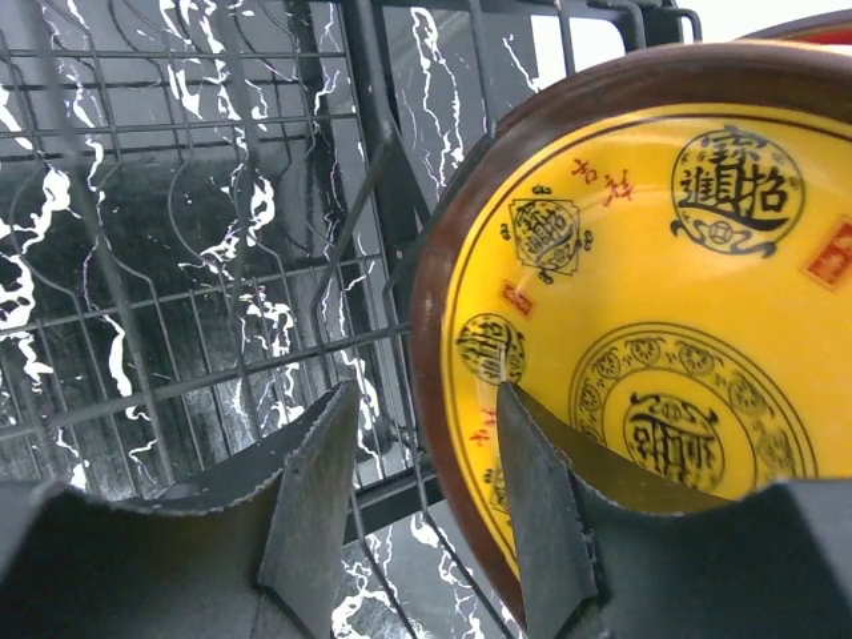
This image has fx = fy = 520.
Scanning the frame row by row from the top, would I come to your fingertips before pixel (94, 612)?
Yep.

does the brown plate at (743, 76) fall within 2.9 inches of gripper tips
Nope.

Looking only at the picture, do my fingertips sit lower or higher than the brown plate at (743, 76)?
Lower.

